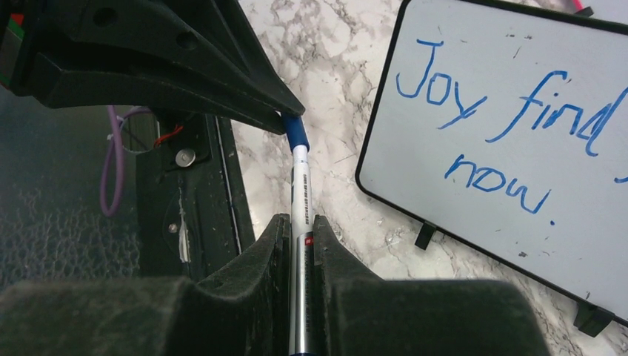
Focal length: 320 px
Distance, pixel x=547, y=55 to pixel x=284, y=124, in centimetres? approx 19.9 centimeters
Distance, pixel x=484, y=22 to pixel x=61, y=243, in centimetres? approx 54.8 centimeters
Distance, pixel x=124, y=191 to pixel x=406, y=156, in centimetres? approx 38.2 centimeters
